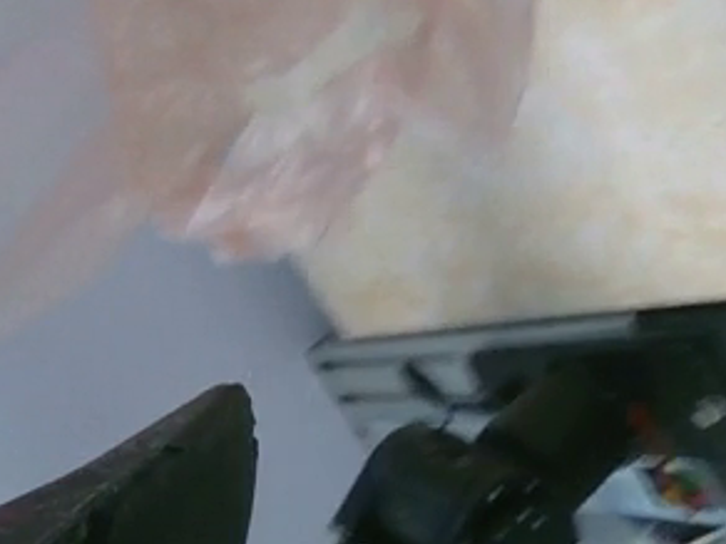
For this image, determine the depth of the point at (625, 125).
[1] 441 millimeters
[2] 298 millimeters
1
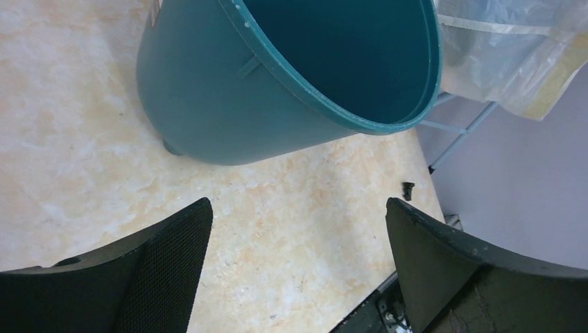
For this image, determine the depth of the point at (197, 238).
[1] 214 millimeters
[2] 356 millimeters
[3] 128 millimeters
3
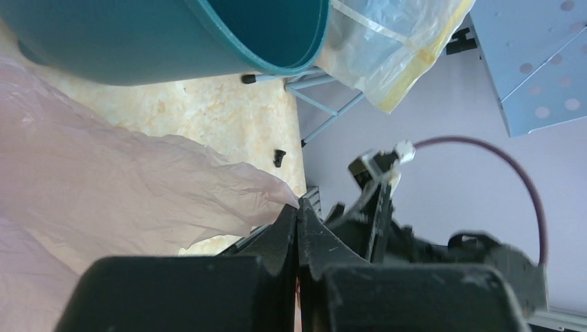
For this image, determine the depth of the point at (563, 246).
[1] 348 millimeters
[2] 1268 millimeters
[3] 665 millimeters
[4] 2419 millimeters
3
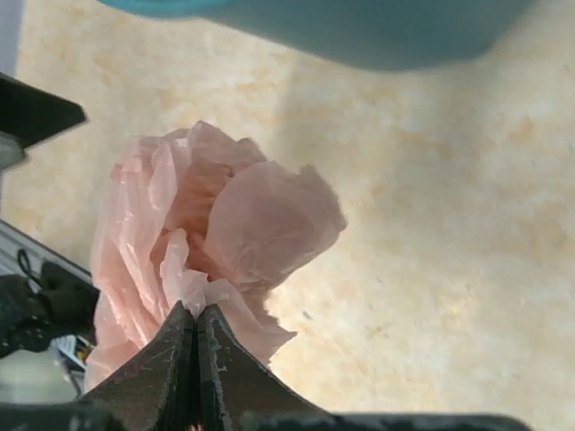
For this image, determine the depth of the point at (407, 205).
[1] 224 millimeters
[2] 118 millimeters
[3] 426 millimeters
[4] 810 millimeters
3
